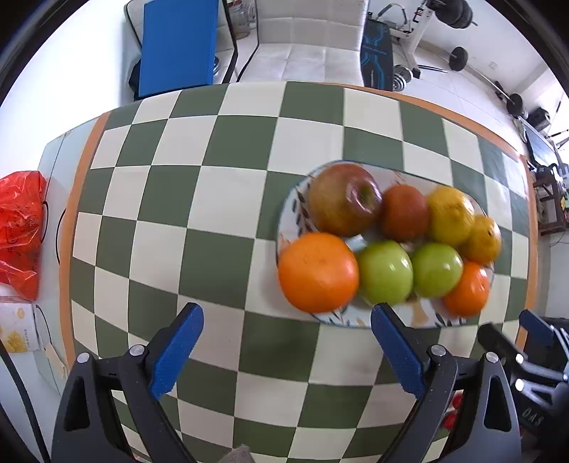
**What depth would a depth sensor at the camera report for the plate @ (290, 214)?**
19.8 cm

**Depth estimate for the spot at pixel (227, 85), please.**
24.2 cm

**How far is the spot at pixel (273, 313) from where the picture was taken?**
21.4 cm

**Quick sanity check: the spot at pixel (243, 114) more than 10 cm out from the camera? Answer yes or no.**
yes

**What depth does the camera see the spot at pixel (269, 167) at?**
22.8 cm

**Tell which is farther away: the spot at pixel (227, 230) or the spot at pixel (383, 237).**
the spot at pixel (227, 230)

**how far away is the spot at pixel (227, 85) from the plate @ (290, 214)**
21.7 cm

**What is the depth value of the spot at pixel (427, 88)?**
101.6 cm

